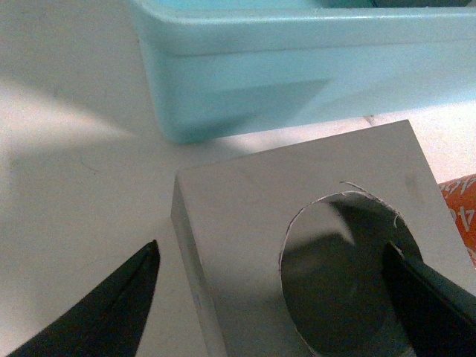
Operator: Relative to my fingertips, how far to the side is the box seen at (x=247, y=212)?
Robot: 0.6 cm left to line up with the box seen at (x=247, y=212).
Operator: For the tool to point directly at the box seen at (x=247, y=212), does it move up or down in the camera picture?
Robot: Direction: up.
